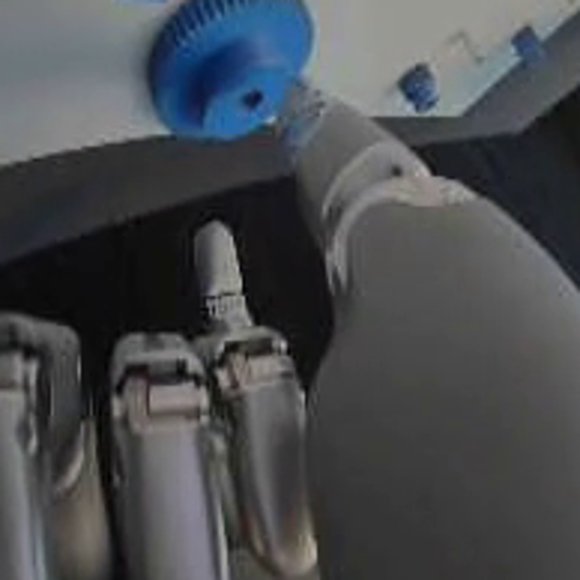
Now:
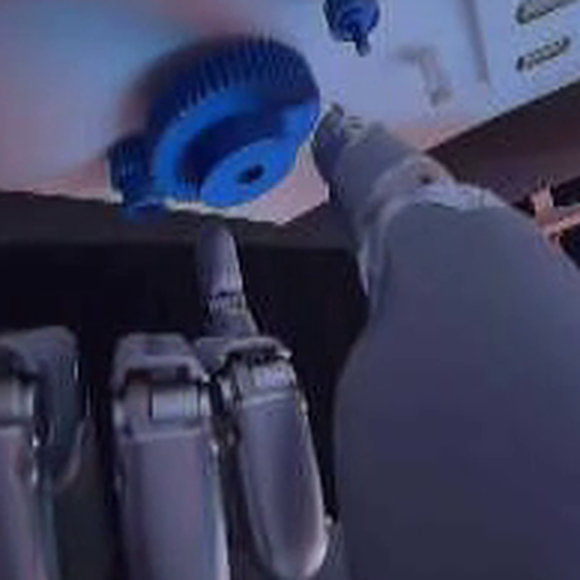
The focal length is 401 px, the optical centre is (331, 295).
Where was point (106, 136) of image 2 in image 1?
[405, 67]
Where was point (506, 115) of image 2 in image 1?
out of view
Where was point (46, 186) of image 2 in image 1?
[360, 109]
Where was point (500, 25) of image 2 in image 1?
out of view
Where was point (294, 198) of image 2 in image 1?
[474, 91]
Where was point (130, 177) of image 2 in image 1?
[422, 88]
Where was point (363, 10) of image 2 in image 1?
out of view
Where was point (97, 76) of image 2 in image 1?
[419, 32]
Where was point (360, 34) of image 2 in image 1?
out of view
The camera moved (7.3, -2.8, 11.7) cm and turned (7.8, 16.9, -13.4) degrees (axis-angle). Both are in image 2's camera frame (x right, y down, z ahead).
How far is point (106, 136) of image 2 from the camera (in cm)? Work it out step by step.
Same point in image 1: (405, 67)
Lens distortion: too large to triangulate
Depth ≈ 11.9 cm
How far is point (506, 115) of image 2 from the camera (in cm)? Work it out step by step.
Same point in image 1: out of view, so can't triangulate
Depth ≈ 22.3 cm
